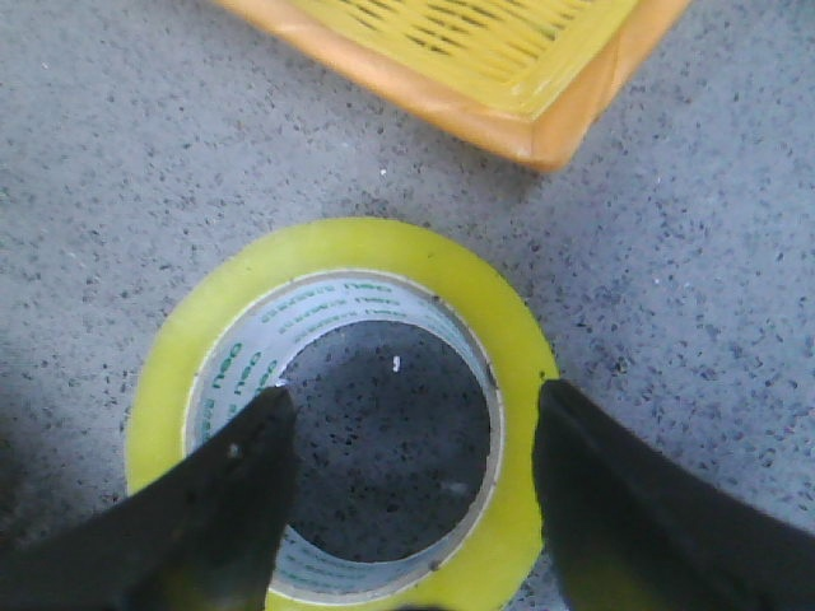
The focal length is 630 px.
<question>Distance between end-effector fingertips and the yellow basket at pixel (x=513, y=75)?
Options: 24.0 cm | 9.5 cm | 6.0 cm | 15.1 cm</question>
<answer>15.1 cm</answer>
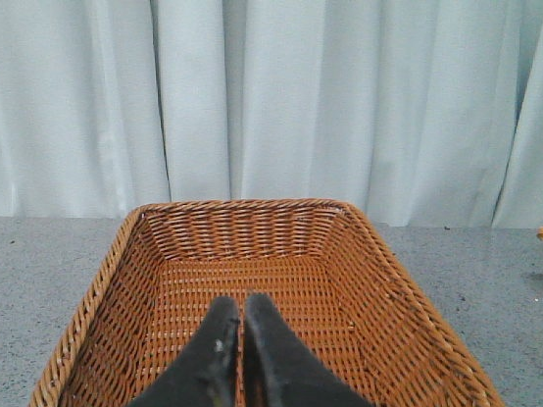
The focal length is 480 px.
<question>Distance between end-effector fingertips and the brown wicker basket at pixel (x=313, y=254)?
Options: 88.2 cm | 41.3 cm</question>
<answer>41.3 cm</answer>
